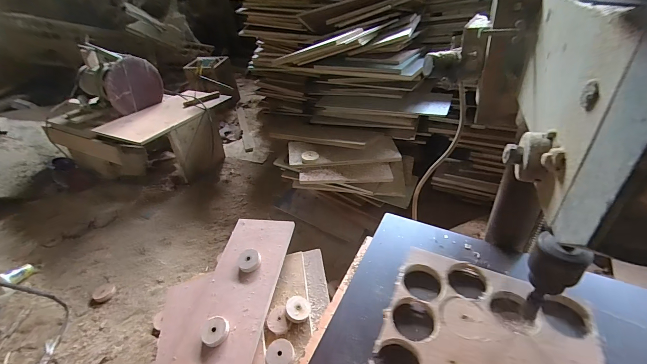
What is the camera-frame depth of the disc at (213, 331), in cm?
70.0
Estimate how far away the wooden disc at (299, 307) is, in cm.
73.5
